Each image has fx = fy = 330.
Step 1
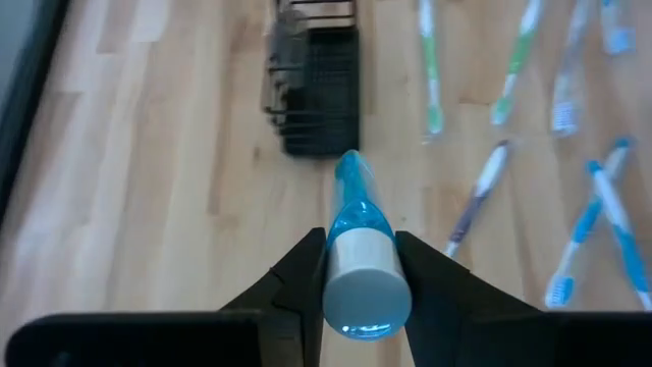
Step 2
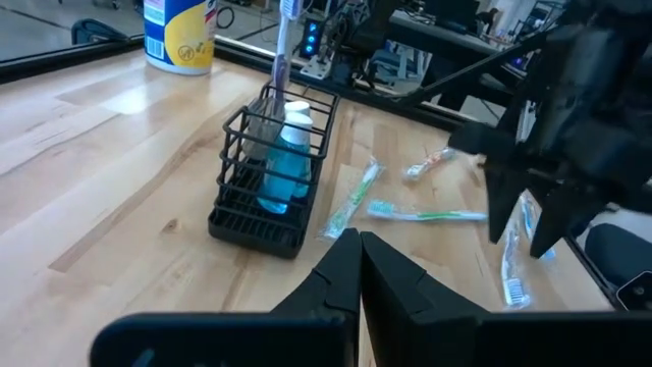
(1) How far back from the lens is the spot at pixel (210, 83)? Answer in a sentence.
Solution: The camera is 56.3cm from the spot at pixel (210, 83).
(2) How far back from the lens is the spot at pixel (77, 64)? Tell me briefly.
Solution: Roughly 47.6cm from the viewpoint.
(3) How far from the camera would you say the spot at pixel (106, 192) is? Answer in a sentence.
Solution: That's 29.2cm.
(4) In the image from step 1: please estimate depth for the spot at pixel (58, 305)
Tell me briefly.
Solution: 33.3cm.
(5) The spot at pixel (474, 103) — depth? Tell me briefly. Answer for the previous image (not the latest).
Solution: About 35.9cm.
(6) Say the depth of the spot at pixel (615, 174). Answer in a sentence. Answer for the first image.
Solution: It's 32.3cm away.
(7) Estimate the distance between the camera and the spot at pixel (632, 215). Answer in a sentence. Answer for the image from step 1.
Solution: I'd estimate 31.5cm.
